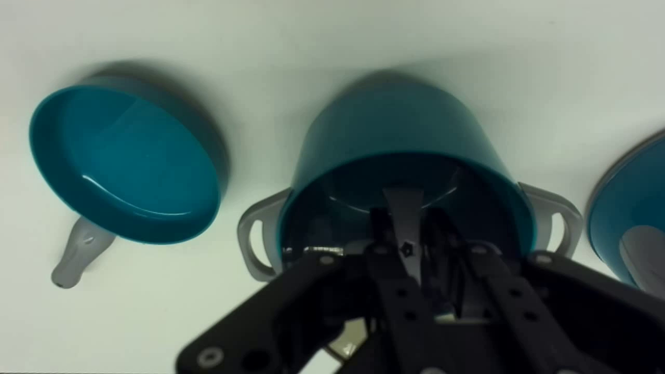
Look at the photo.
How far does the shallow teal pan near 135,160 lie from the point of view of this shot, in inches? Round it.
Around 10 inches.
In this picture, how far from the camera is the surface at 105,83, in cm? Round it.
Around 21 centimetres.
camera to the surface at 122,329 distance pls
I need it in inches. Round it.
Around 15 inches.
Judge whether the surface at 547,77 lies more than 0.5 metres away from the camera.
No.
